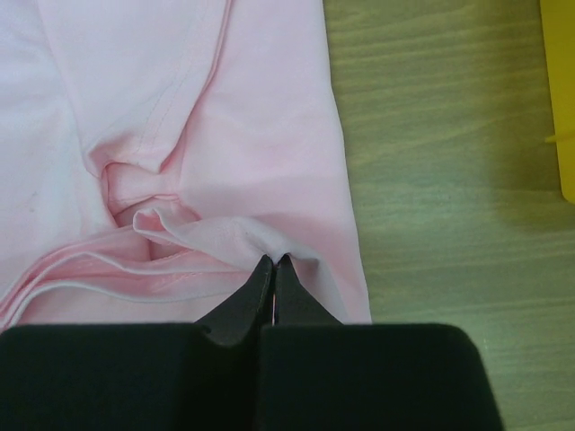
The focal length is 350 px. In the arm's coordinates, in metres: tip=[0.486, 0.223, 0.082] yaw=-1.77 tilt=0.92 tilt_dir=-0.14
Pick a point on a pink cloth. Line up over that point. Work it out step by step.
Pink cloth: pixel (172, 143)
Going straight down, the gripper lands at: (286, 256)
Gap right in the picture ~ -0.062 m
Gap up in the picture ~ 0.064 m
Picture right, in the arm's axes = (cos(yaw), sin(yaw)) = (cos(-1.77), sin(-1.77)) = (-0.198, -0.980)
Picture up, in the arm's axes = (-sin(yaw), cos(yaw)) = (0.980, -0.198)
Move = gap right * picture right + gap up * picture up = -0.062 * (-0.198, -0.980) + 0.064 * (0.980, -0.198) = (0.075, 0.048) m
Goal = tip + move = (0.486, 0.223) + (0.075, 0.048) = (0.561, 0.271) m
Length of the move = sqrt(0.075**2 + 0.048**2) = 0.089 m
Lined up to begin with (within 0.02 m)? 0.089 >= 0.02, so no
